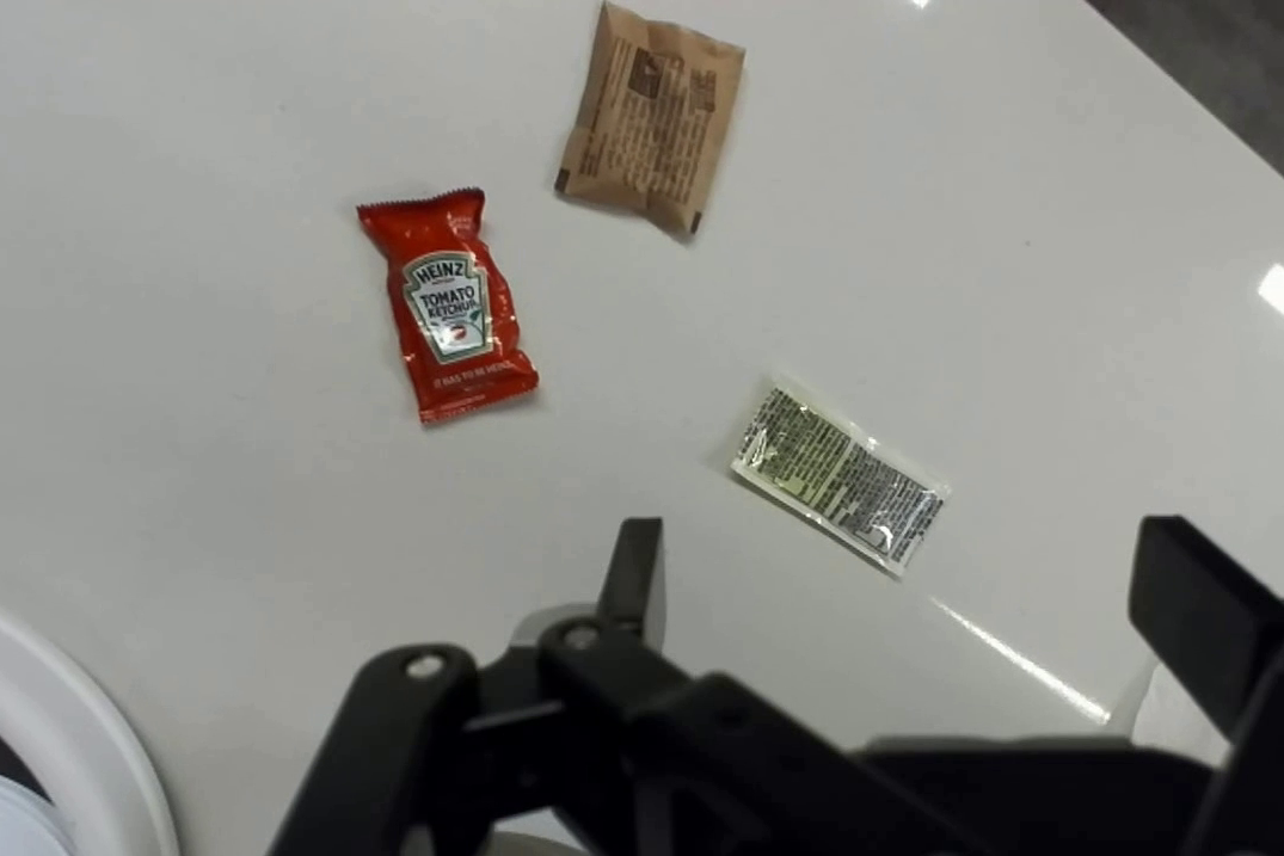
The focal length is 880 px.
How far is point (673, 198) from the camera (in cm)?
28.7
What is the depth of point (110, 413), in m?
0.27
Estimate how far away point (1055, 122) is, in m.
0.31
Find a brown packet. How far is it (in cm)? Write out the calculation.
Pixel: (662, 87)
Edge pixels: (582, 101), (724, 141)
Span in the image = sqrt((724 - 582)^2 + (141 - 101)^2) = 148 px
Physical span: about 4.8 cm
Distance from the camera = focal length * physical span / span in the image = 880 * 4.8 / 148 = 28.5 cm
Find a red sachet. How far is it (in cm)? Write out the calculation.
Pixel: (449, 290)
Edge pixels: (419, 201), (482, 406)
Span in the image = sqrt((482 - 419)^2 + (406 - 201)^2) = 214 px
Physical span: about 6.7 cm
Distance from the camera = focal length * physical span / span in the image = 880 * 6.7 / 214 = 27.6 cm
